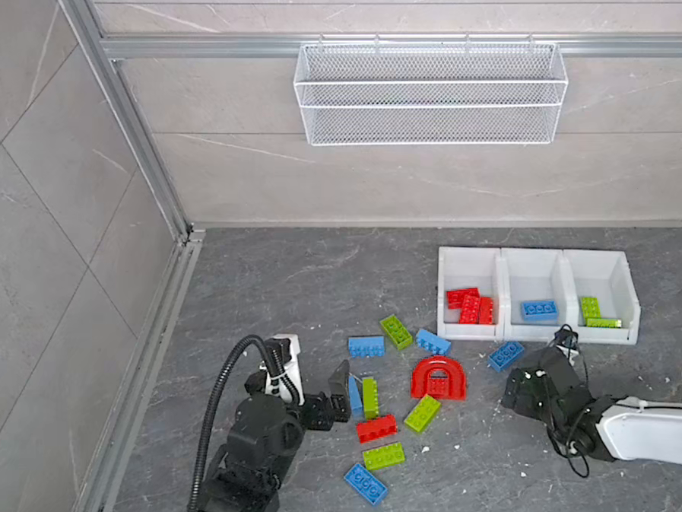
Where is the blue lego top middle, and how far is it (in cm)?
(426, 340), 101.0 cm
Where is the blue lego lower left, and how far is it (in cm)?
(372, 489), 84.9 cm
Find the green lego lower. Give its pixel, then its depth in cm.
(381, 457), 89.1 cm
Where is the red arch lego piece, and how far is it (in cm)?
(442, 377), 98.0 cm
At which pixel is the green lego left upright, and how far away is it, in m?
(369, 387), 0.956 m
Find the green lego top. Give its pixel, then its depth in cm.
(397, 332), 103.6 cm
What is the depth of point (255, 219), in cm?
125.7
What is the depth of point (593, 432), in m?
0.678
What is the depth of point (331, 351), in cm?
102.5
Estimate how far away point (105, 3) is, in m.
0.898
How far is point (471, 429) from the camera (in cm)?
93.2
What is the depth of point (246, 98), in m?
1.026
